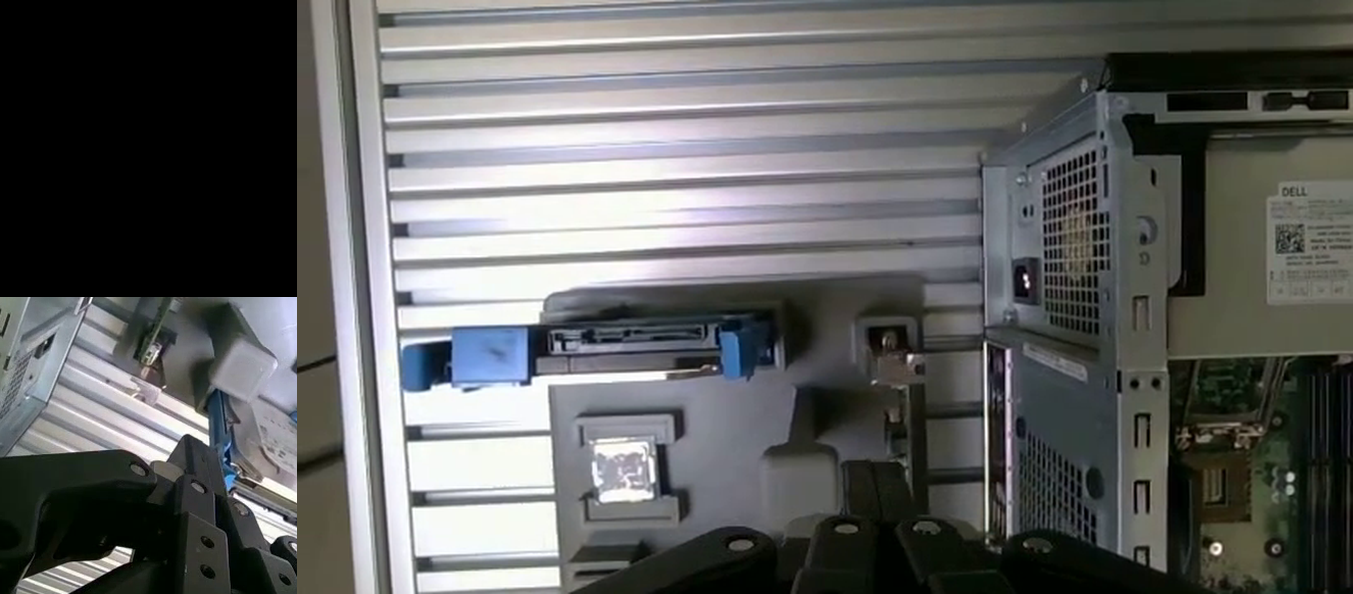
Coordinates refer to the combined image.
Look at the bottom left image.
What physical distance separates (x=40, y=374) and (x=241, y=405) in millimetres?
174

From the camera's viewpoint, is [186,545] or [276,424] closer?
[186,545]

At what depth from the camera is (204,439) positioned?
39.2 centimetres

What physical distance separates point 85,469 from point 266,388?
0.942 feet

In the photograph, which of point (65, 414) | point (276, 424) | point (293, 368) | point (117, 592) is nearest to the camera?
point (117, 592)

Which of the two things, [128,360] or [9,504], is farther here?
[128,360]

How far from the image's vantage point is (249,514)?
0.394 feet

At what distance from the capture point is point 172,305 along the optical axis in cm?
25.8

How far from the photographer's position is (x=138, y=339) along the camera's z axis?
1.044 feet

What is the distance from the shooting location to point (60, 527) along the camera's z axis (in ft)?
0.306

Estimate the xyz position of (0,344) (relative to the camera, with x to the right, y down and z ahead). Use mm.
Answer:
(-65, -45, 188)

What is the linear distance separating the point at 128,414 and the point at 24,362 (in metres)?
0.122

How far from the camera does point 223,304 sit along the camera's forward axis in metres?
0.325

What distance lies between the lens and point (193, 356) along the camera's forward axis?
349 mm

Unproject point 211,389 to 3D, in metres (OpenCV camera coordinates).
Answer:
(0.051, -0.044, 0.321)

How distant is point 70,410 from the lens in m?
0.389

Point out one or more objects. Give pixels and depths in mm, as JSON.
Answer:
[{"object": "hard drive", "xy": [289, 452], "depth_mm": 283}]

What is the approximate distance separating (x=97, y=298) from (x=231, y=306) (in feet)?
0.359
